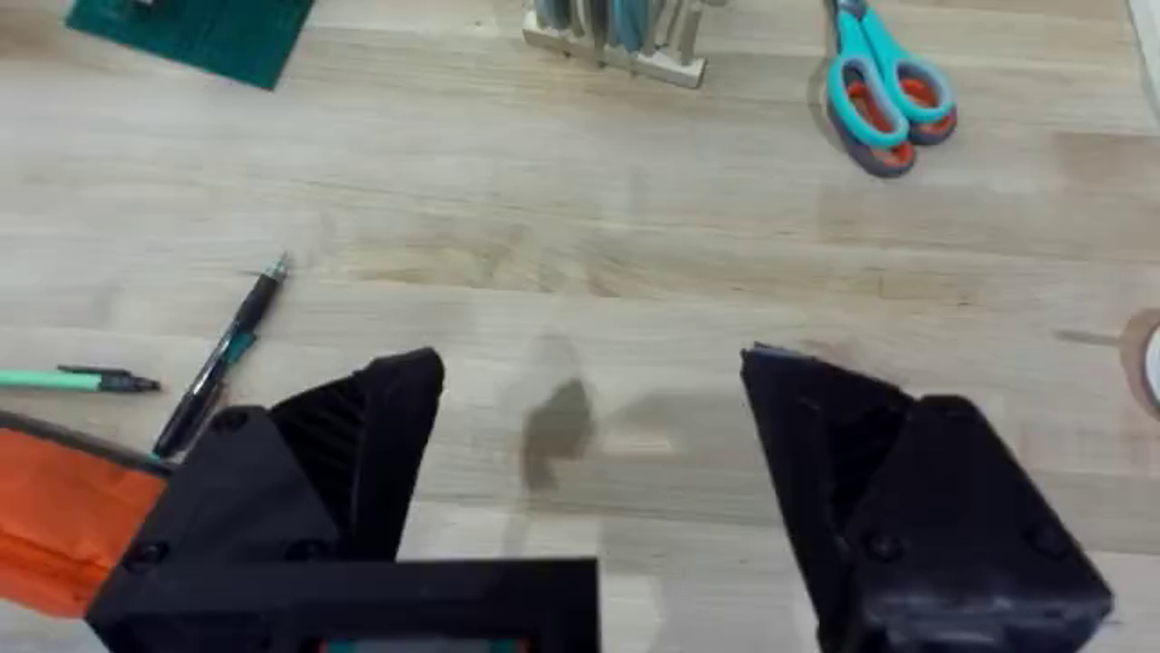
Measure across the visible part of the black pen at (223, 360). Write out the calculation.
Actual size ≈ 14.4 cm
Endpoints: (162, 457), (288, 258)
Size in pixels = √((288 − 162)² + (457 − 258)²) = 236 px
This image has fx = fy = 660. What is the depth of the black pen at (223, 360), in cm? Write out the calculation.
Depth = focal length × actual size / size in pixels = 660 × 14.4 / 236 = 40.3 cm
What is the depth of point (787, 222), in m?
0.438
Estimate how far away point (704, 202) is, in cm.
44.2
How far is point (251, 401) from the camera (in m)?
0.420
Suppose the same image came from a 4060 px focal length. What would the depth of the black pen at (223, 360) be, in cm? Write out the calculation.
Depth = focal length × actual size / size in pixels = 4060 × 14.4 / 236 = 247.7 cm
